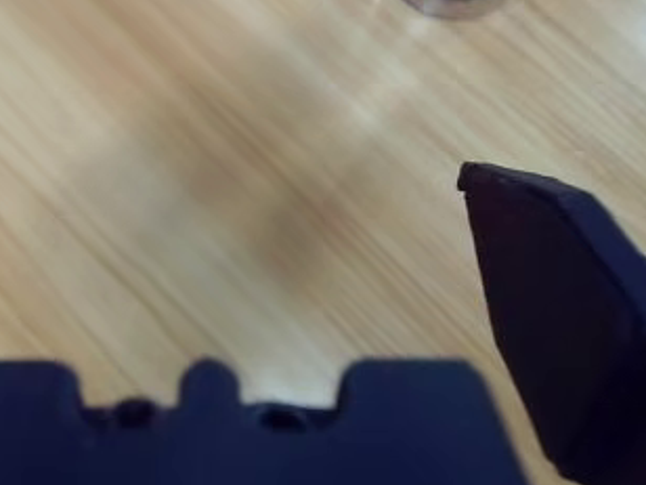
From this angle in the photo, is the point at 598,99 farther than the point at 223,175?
Yes

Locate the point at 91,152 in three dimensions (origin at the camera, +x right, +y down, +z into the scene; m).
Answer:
(-0.106, -0.042, 0.273)

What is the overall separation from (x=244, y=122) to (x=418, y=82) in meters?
0.085

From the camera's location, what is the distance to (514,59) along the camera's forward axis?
12.36 inches

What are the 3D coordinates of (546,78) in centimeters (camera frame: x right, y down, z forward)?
(10.4, -7.8, 31.5)

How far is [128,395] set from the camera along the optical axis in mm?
260

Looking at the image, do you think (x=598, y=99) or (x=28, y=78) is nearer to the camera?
(x=28, y=78)

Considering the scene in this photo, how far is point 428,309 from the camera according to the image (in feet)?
0.946

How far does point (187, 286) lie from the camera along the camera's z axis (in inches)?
10.69

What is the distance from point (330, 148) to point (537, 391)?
0.204 metres

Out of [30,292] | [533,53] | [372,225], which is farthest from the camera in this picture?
[533,53]

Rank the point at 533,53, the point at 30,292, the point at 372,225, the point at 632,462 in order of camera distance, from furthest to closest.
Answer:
the point at 533,53
the point at 372,225
the point at 30,292
the point at 632,462

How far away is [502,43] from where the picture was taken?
0.315 m

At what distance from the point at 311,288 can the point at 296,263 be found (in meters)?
0.013

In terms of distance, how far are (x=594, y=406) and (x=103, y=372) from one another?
0.217 meters

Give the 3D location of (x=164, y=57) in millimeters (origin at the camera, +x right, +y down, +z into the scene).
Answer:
(-74, -88, 286)

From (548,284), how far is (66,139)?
23.5 centimetres

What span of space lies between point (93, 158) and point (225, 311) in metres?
0.093

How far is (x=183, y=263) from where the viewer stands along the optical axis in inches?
10.73

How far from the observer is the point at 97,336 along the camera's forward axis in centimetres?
26.1

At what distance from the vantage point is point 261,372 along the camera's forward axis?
10.66 inches

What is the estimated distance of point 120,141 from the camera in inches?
10.87
